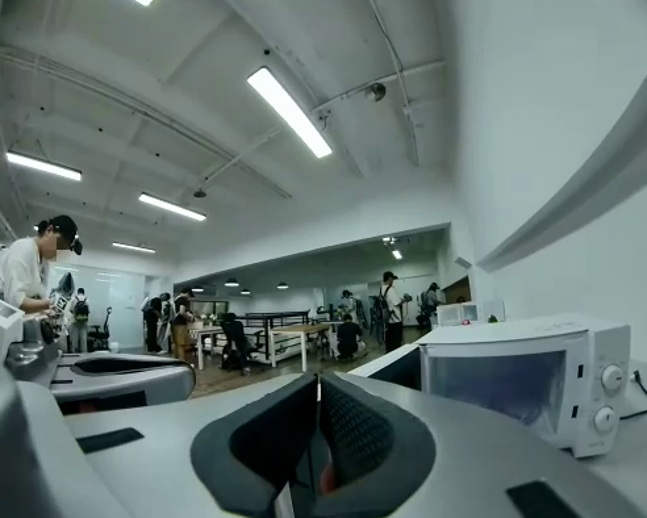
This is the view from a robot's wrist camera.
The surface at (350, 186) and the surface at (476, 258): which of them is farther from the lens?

the surface at (350, 186)

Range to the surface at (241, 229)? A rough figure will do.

around 4.4 m

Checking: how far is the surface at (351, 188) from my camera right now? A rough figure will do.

around 3.3 m

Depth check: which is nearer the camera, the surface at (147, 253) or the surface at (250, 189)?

the surface at (250, 189)

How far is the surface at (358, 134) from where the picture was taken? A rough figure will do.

around 2.4 m

